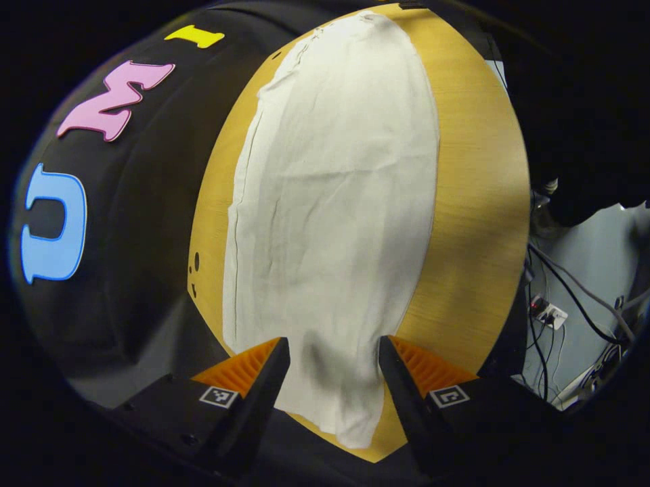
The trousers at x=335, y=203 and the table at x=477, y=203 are 11.1 centimeters apart.
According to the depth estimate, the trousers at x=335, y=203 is 17.9 centimeters from the camera.
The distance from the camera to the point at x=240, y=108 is 48.3 centimeters.
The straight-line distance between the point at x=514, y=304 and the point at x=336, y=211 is 15.3 centimeters.
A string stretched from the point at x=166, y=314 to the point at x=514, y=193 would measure 85.8 centimeters.
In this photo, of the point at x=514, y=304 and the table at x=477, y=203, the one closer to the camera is the point at x=514, y=304.
